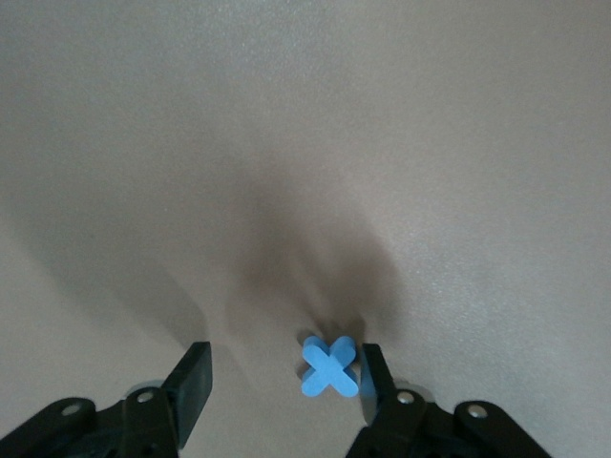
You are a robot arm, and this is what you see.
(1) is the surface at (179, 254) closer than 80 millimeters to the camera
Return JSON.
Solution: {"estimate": false}
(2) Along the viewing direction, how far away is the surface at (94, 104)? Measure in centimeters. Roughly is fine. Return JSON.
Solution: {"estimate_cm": 15}
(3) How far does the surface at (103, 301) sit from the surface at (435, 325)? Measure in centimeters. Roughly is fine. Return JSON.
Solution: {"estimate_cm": 14}
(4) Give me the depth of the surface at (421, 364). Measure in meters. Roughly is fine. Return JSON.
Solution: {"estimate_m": 0.16}
